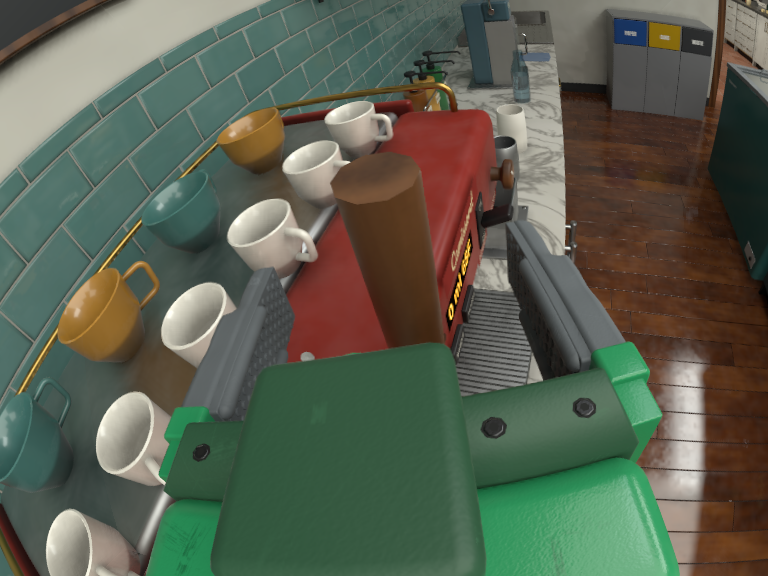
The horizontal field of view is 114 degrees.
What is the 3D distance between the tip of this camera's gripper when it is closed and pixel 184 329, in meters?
0.21

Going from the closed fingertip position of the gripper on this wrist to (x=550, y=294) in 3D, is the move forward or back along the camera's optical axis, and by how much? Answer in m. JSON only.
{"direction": "back", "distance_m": 0.053}

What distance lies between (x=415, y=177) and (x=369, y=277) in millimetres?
40

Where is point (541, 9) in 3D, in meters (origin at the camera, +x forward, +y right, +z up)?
(2.699, 1.454, 2.572)

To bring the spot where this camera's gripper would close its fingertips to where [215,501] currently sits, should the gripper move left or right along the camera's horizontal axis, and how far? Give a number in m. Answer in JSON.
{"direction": "left", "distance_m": 0.038}

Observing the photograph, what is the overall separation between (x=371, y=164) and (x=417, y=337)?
73 mm

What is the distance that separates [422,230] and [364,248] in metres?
0.02

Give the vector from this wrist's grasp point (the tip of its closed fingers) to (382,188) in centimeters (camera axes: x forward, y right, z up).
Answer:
(-5.1, -0.4, 2.2)

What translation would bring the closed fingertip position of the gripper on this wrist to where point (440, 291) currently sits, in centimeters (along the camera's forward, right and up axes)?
(14.8, 4.1, -0.9)

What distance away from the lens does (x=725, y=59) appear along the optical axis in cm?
333.9

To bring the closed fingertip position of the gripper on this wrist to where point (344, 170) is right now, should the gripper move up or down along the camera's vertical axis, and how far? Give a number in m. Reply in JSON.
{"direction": "up", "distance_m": 0.031}

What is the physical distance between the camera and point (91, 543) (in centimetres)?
15.1

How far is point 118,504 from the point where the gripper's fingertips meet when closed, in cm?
29.1

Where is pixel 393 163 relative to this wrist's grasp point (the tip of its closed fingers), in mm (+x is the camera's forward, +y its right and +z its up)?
(-43, -1, 32)

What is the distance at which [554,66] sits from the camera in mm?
1588

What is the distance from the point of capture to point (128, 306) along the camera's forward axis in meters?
0.31

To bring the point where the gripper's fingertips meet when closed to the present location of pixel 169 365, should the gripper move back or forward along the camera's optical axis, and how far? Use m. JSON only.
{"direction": "forward", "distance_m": 0.151}

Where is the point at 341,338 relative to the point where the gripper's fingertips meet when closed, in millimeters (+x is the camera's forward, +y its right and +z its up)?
(123, -35, -44)

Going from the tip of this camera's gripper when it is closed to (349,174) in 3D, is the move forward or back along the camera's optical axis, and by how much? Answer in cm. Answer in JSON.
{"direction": "back", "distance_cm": 4.2}

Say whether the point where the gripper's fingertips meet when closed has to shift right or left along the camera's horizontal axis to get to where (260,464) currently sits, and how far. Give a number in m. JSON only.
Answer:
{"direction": "left", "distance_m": 0.019}
